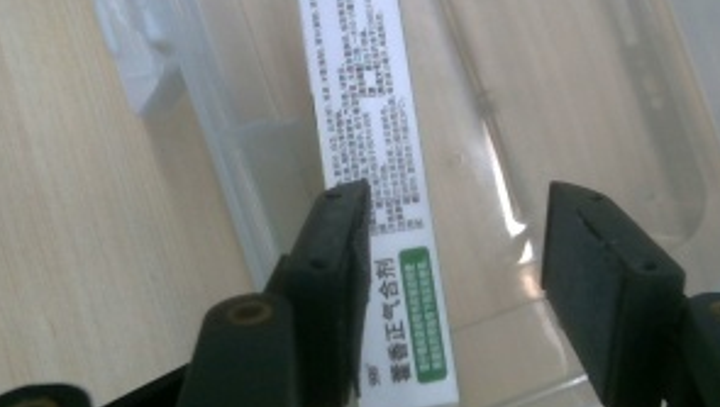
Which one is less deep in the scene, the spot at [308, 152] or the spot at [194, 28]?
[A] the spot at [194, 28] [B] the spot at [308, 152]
A
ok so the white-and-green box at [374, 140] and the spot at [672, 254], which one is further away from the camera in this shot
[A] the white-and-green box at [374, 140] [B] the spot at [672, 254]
B
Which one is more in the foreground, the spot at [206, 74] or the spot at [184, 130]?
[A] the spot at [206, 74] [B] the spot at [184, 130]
A
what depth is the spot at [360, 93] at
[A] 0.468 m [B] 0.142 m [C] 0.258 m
B
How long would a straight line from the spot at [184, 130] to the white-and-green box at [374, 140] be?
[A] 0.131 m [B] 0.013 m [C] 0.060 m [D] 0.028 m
A
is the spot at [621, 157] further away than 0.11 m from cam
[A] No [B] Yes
B
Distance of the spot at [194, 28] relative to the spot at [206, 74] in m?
0.013 m
